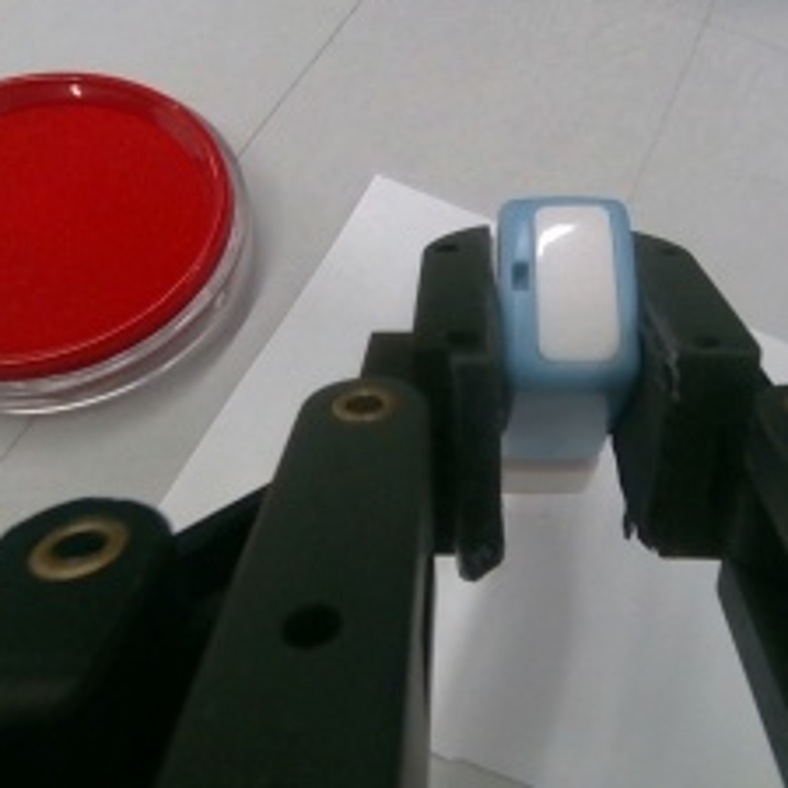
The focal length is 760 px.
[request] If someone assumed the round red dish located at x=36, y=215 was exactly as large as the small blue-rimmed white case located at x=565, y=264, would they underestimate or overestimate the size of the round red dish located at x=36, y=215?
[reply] underestimate
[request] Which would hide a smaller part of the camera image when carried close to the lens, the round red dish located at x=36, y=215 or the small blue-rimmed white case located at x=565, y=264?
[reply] the small blue-rimmed white case
